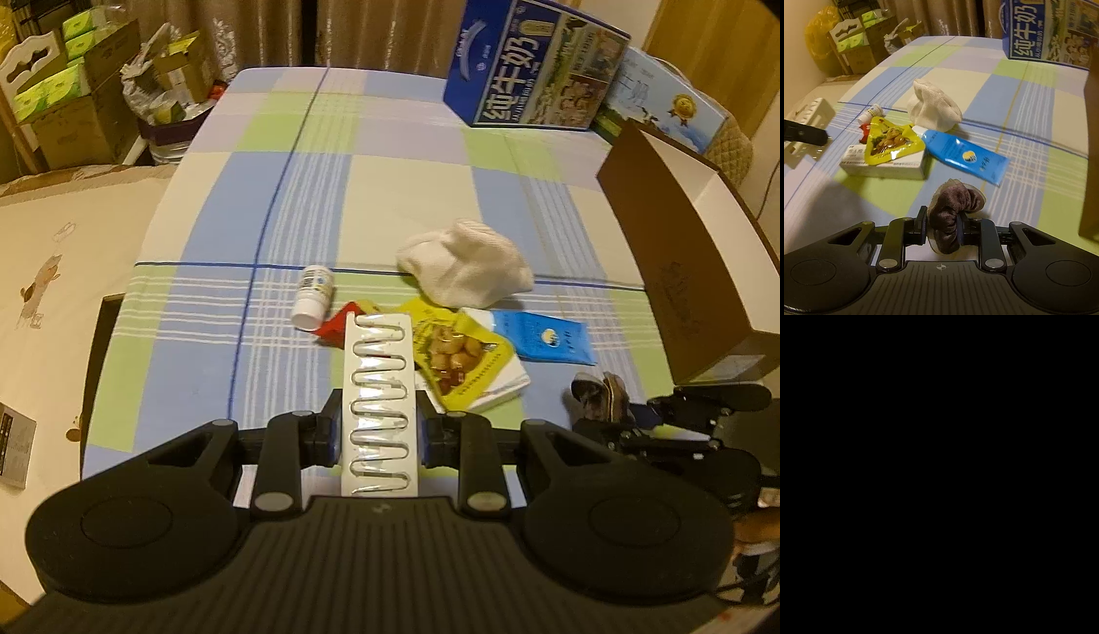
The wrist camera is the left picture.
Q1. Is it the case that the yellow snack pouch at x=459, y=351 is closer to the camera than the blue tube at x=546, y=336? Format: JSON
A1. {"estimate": true}

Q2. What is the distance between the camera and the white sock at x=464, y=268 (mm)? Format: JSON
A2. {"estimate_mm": 283}

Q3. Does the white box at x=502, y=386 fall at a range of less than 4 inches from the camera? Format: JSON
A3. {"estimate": false}

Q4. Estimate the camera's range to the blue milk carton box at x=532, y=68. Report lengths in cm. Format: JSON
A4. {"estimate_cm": 40.2}

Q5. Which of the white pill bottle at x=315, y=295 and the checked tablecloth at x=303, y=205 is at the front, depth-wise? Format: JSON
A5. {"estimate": "white pill bottle"}

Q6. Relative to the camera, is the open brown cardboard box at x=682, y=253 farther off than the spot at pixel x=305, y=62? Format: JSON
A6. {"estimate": false}

